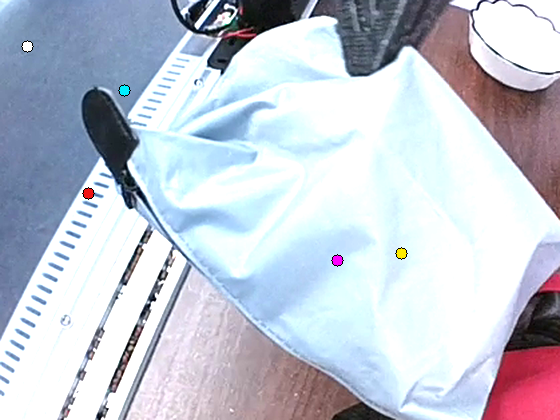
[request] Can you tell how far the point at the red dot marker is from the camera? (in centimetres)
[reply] 40.2
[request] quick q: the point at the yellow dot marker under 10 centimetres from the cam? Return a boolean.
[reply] False
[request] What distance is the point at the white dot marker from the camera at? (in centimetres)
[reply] 51.1
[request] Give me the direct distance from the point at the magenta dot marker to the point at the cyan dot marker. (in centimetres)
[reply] 40.0
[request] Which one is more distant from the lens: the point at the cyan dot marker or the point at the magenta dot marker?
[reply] point at the cyan dot marker
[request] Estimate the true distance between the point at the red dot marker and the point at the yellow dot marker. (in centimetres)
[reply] 34.1
